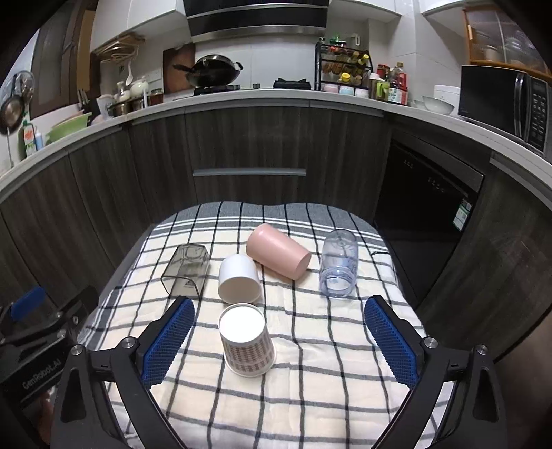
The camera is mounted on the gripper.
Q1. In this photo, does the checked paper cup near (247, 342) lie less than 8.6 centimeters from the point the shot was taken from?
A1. No.

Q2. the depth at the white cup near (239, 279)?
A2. 30.8 centimeters.

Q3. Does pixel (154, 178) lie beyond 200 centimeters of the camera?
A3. No.

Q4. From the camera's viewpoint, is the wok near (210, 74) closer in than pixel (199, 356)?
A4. No.

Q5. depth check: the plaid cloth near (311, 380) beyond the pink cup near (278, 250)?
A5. No.

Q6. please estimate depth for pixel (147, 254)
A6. 43.2 centimeters.

